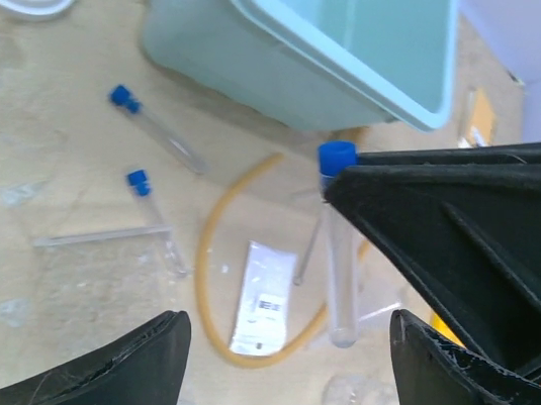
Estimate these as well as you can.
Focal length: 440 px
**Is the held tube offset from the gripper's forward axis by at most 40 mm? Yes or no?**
yes

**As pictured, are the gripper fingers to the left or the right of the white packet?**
right

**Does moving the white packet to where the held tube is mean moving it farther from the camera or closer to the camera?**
closer

